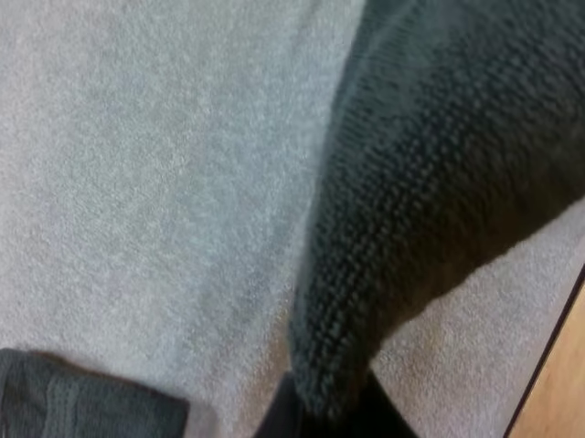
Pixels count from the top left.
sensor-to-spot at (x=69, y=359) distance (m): 0.411
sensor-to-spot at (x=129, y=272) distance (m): 0.395
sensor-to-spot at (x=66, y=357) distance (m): 0.413
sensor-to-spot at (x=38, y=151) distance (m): 0.401
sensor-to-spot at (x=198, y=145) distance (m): 0.369
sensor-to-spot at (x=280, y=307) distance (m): 0.368
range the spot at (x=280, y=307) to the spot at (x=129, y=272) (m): 0.113
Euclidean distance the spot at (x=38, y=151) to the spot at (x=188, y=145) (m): 0.117
